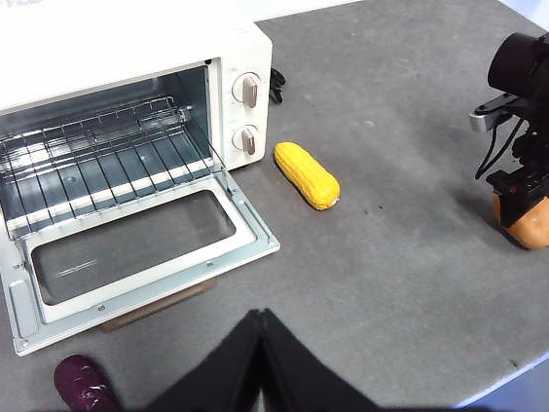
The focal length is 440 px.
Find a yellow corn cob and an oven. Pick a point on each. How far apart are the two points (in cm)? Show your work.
Yellow corn cob: at (313, 180), depth ~ 58.8 cm
Oven: at (97, 138), depth ~ 61.8 cm
Offset in the image plane ~ 30.4 cm
Depth offset = 61.8 - 58.8 = 3.0 cm
Total distance = sqrt(offset in the image plane**2 + depth offset**2) = sqrt(30.4**2 + 3.0**2) = 30.5 cm
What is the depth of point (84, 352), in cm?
47.6
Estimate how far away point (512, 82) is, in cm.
44.6
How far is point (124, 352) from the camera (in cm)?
47.8
